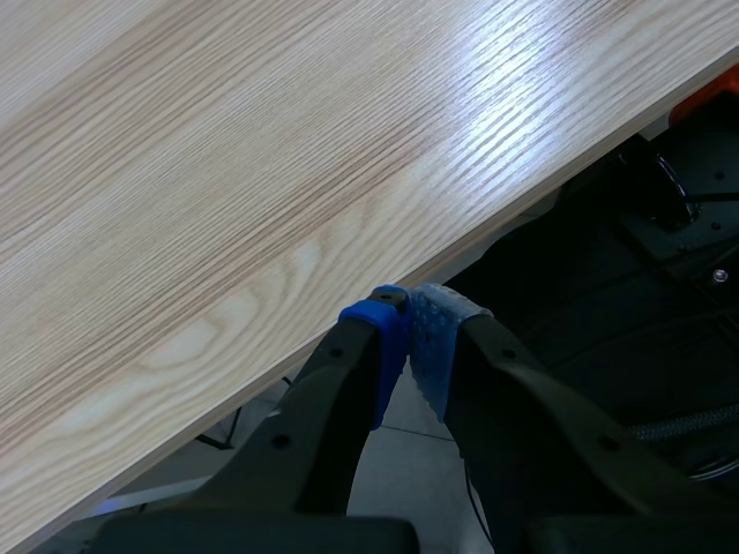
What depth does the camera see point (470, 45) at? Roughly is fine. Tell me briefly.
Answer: Close to 18 centimeters.
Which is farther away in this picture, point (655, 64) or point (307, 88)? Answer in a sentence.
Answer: My answer is point (307, 88).
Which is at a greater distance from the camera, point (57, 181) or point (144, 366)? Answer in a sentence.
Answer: My answer is point (57, 181).
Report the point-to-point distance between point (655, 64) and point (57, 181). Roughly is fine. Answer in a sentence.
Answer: They're about 27 centimeters apart.
